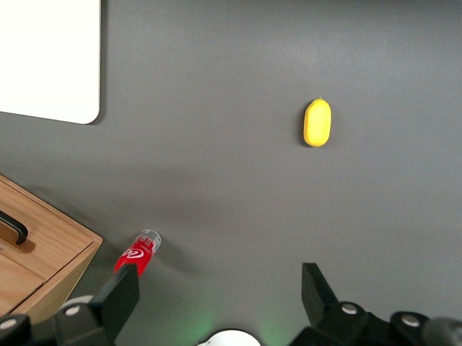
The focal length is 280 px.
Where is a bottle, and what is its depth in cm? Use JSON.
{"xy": [146, 244], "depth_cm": 56.4}
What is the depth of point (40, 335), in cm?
9.3
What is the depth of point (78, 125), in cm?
56.0
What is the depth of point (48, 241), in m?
0.53
